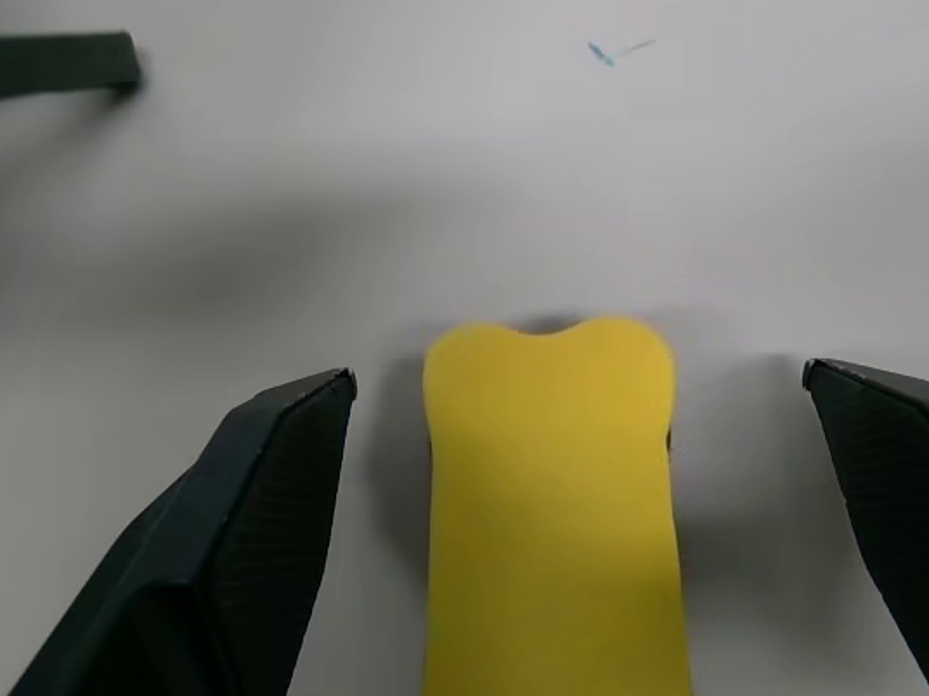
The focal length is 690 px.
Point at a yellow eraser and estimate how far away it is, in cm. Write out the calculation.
Location: (555, 520)
Edge pixels: (428, 531), (676, 531)
Size in the image = 676 - 428 = 248 px
True size: about 3.1 cm
Distance = focal length * true size / size in the image = 690 * 3.1 / 248 = 8.6 cm
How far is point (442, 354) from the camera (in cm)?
9.7
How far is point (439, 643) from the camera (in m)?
0.08
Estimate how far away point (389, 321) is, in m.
0.11
